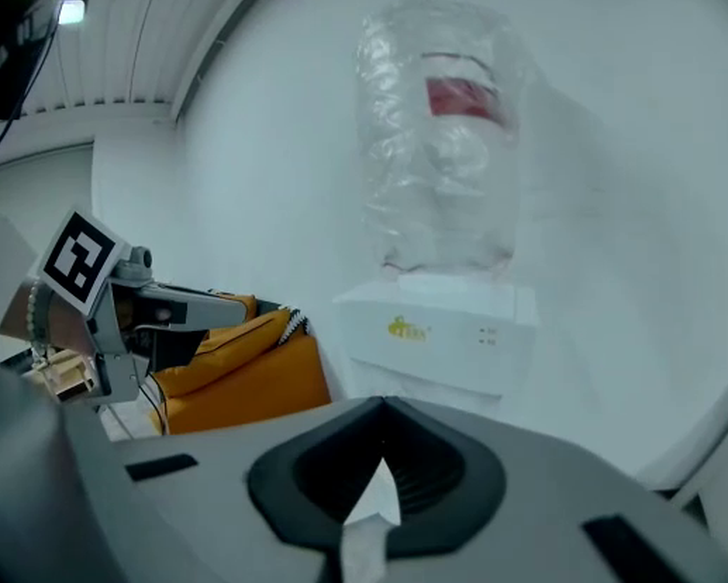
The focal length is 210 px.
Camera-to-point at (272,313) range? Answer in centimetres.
Roughly 85.4 cm from the viewpoint.
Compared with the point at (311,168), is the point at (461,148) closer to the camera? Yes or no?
Yes.
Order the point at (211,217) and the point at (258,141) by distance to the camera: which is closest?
Going with the point at (258,141).
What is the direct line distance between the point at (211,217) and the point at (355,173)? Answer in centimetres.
Roughly 141.6 cm in a straight line.
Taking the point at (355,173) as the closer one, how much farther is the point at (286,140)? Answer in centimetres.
14.6 cm more distance.
